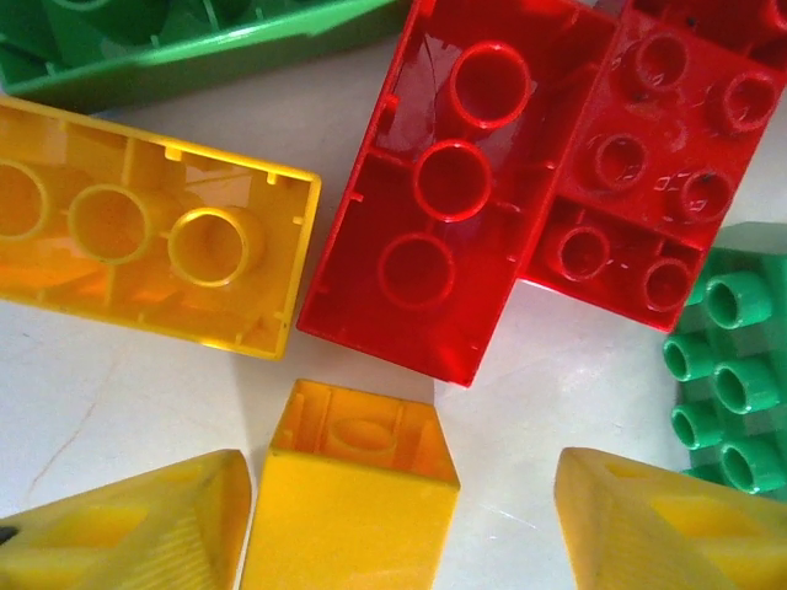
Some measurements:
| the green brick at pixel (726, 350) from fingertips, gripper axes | right 0.061 m, up 0.023 m, forward 0.008 m |
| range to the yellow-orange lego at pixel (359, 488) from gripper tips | 0.019 m |
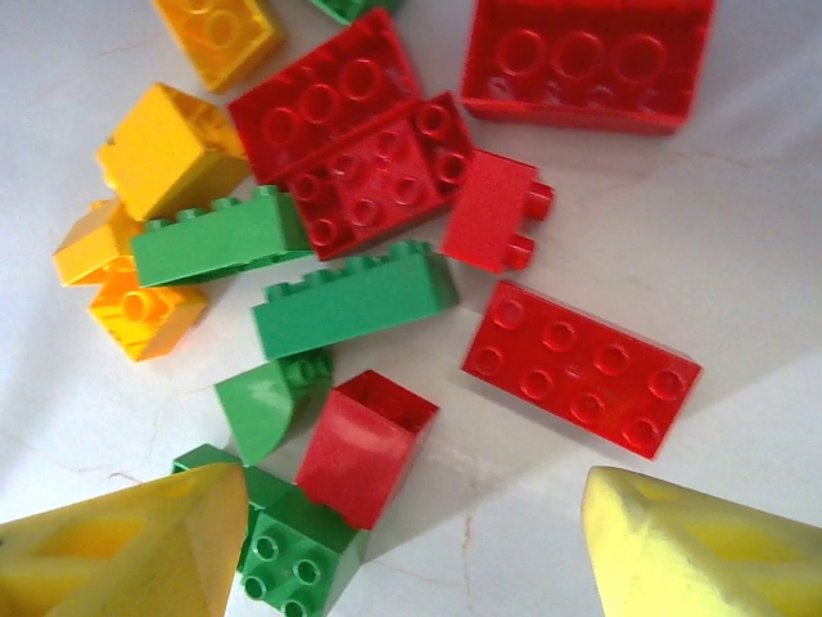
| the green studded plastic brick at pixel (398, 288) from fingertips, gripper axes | left 0.005 m, up 0.009 m, forward 0.071 m |
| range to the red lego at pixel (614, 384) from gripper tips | 0.081 m |
